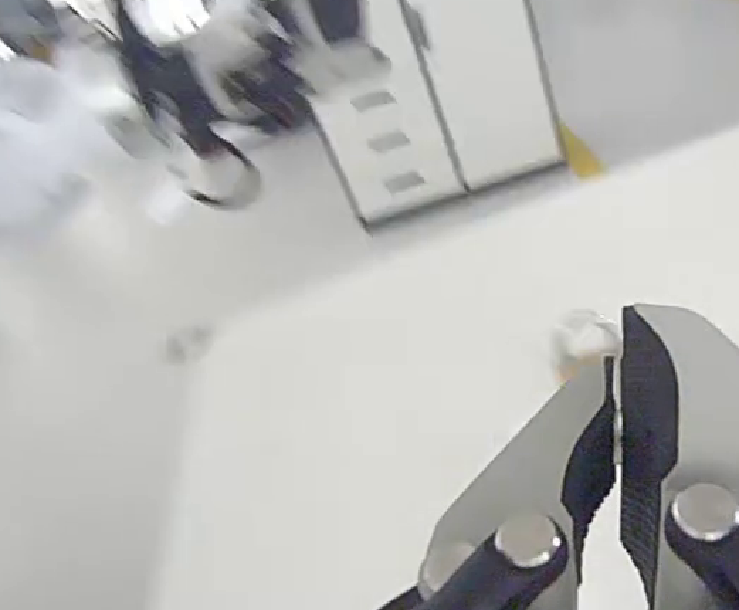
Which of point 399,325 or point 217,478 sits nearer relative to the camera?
point 217,478

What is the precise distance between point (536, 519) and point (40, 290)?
3.646 metres

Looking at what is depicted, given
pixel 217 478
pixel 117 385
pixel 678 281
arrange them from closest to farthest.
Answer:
pixel 678 281
pixel 217 478
pixel 117 385

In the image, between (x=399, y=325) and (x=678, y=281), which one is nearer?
(x=678, y=281)

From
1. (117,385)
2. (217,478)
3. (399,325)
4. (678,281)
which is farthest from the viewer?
(117,385)

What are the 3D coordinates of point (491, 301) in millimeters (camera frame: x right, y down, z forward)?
(94, -5, 525)

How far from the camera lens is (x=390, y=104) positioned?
2.348 m

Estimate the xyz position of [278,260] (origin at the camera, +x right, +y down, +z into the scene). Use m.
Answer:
(-0.307, -0.164, 2.693)

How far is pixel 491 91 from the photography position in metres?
2.335

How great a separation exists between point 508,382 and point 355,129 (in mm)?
2053

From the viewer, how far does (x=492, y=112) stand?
2.364 meters

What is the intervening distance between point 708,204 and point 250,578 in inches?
16.61

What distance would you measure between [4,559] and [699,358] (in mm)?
2100

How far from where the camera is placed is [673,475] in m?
0.088

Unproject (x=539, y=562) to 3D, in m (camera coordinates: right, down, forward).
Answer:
(0.020, 0.031, 0.079)

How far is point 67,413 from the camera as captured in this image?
7.843 feet

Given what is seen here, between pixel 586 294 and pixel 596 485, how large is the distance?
15.55 inches

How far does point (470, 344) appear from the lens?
1.614 feet

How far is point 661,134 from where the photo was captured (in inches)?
93.71

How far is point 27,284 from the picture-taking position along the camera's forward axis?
139.30 inches

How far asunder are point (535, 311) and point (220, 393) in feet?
0.863

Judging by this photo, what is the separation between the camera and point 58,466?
2.149m
